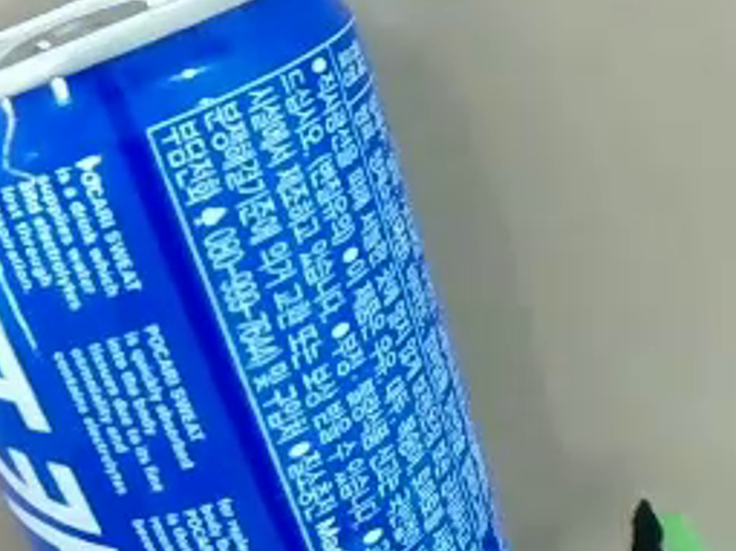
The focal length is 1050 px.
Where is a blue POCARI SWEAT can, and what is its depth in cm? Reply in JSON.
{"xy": [134, 203], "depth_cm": 8.2}
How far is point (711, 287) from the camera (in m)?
0.142
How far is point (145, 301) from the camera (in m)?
0.085
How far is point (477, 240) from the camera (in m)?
0.137
